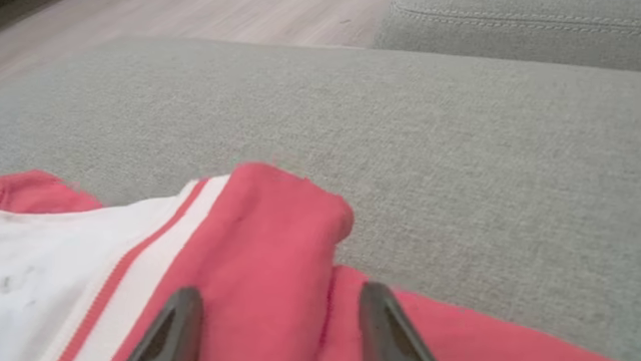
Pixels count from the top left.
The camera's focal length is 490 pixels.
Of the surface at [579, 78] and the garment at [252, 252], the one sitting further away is the surface at [579, 78].
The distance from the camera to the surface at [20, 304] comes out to 11 cm.
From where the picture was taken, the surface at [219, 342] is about 10 cm away.
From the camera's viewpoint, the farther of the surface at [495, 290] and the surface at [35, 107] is the surface at [35, 107].
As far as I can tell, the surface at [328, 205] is 13 cm from the camera.
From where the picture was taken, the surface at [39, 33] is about 178 cm away.
